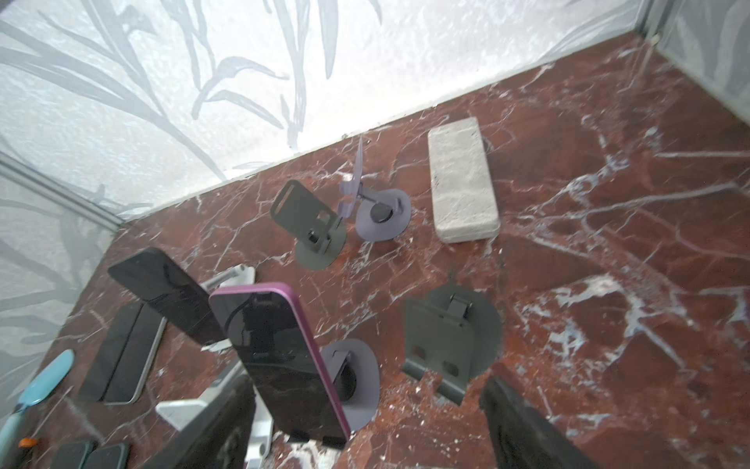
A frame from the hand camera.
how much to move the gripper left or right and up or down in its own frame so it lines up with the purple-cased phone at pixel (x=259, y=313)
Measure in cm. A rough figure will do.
It's 7 cm left and 3 cm down in the gripper's frame.
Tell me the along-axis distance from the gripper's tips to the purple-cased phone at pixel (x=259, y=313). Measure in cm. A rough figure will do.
Looks like 7 cm.
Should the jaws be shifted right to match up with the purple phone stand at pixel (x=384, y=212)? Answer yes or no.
Yes
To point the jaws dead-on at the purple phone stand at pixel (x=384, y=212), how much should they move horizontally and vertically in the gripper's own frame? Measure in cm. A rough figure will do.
The alignment correction needed for the purple phone stand at pixel (x=384, y=212) in the gripper's frame is 2 cm right and 5 cm down.
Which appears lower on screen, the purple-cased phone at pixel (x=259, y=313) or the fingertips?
In the picture, the fingertips appear lower than the purple-cased phone at pixel (x=259, y=313).
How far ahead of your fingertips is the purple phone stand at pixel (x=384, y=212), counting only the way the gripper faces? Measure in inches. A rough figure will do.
About 11 in along the axis.
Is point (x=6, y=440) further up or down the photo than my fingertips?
Point (x=6, y=440) is further down in the photo.
